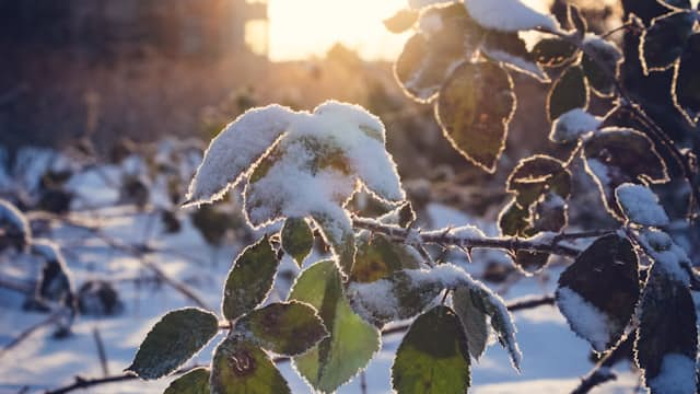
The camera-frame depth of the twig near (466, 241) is forty-seven centimetres.
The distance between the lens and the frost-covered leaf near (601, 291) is forty-four centimetres.
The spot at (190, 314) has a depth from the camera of forty-two centimetres.
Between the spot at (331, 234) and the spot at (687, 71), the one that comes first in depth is the spot at (331, 234).
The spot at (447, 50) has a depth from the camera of fifty-one centimetres.
